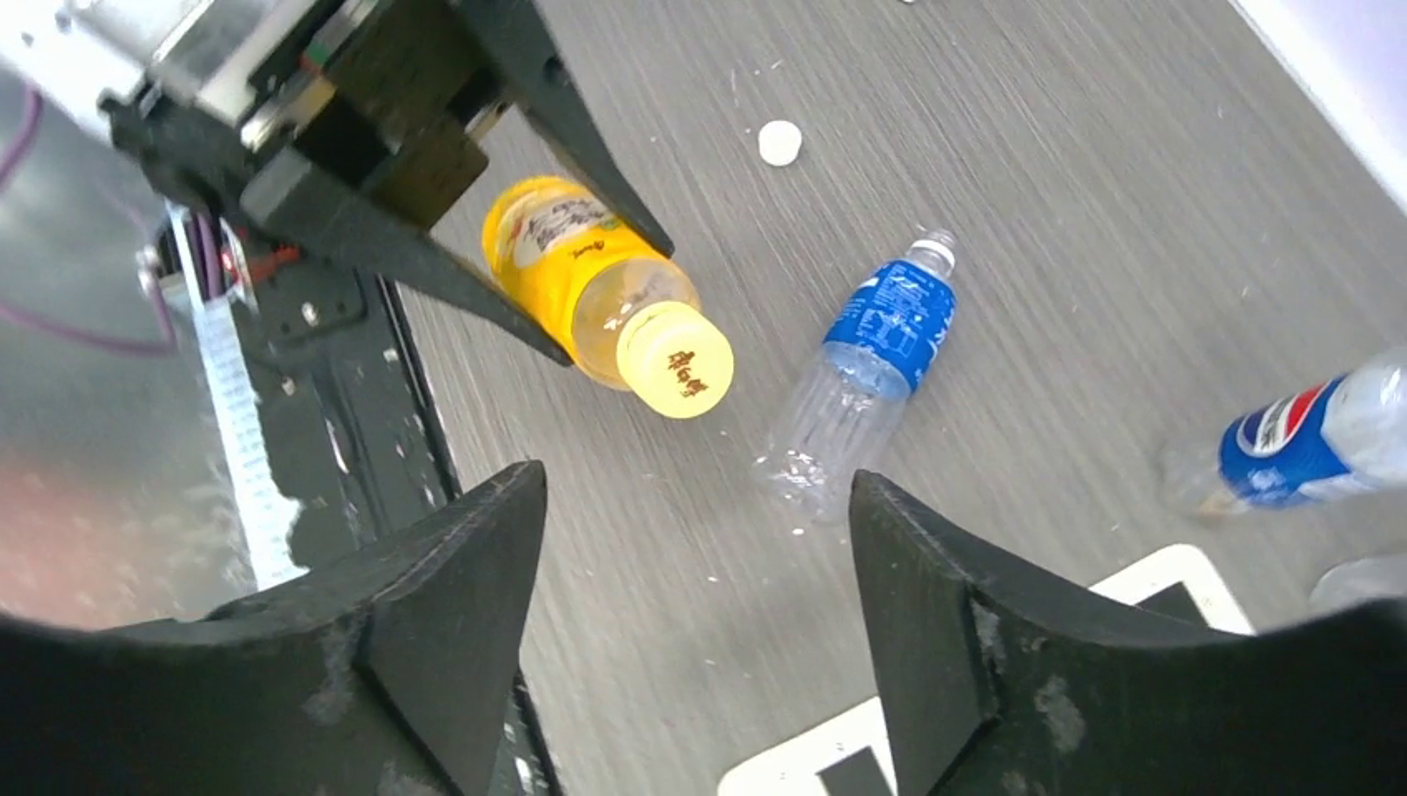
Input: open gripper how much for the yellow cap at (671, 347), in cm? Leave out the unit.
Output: 3.5
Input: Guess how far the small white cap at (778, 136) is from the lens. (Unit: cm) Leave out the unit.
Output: 53.9
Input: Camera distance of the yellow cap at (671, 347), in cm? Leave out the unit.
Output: 20.2
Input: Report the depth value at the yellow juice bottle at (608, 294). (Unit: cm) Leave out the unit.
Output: 23.0
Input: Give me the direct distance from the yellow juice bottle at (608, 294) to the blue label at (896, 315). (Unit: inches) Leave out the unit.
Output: 10.2
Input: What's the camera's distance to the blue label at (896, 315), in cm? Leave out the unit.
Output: 44.1
